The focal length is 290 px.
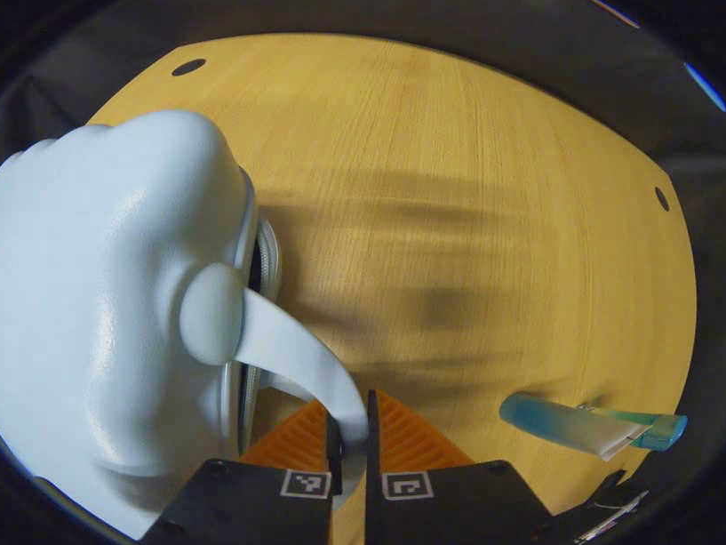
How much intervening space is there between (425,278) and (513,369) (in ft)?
0.36

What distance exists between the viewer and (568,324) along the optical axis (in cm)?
20.4

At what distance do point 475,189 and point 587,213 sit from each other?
151 mm

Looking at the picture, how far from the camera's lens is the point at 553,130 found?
0.876 ft

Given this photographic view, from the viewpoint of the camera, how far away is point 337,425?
0.10 meters

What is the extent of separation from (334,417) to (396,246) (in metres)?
0.14

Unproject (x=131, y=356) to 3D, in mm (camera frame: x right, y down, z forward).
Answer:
(-71, 29, 63)

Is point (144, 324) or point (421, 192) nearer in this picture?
point (144, 324)

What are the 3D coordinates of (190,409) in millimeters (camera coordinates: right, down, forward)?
(-66, 59, 82)

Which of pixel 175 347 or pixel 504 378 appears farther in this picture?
pixel 504 378

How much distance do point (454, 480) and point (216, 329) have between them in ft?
0.31

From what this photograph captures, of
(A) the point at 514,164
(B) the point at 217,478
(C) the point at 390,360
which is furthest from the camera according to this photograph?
(A) the point at 514,164

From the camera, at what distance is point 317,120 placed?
0.23 meters

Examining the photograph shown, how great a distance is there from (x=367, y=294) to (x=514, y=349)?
12.7cm

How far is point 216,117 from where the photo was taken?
224 millimetres

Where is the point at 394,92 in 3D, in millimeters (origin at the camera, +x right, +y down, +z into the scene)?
(35, -220, 249)

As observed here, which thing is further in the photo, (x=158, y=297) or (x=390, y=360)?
(x=390, y=360)

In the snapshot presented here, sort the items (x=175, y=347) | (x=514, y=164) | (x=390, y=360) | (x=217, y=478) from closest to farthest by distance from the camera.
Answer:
(x=217, y=478)
(x=175, y=347)
(x=390, y=360)
(x=514, y=164)

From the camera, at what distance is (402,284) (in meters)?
0.20

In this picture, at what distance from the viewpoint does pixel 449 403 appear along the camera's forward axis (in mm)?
182

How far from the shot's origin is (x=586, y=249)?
0.23m

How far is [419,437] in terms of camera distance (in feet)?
0.31
